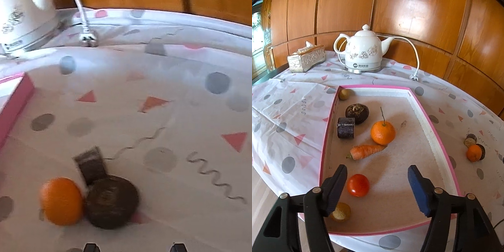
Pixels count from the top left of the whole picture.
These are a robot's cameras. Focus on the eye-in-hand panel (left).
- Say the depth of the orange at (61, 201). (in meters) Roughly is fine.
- 0.18m
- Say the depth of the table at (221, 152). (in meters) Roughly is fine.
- 0.22m
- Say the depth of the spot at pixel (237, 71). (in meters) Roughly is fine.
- 0.28m
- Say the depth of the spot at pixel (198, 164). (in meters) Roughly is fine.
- 0.22m
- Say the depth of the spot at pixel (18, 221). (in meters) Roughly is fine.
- 0.21m
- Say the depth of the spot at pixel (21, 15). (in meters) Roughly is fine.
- 0.46m
